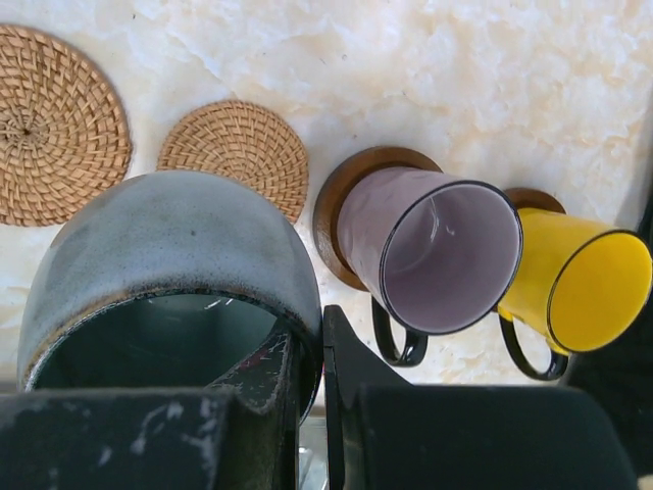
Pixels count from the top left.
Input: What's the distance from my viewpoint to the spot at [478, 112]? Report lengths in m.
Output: Around 0.298 m
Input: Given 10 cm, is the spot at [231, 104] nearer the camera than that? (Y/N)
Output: N
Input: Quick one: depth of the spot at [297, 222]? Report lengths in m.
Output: Around 0.283 m
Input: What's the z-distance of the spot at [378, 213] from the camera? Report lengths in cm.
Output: Around 22.2 cm
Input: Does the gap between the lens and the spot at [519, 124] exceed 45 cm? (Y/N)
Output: N
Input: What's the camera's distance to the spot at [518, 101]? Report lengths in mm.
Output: Around 305 mm
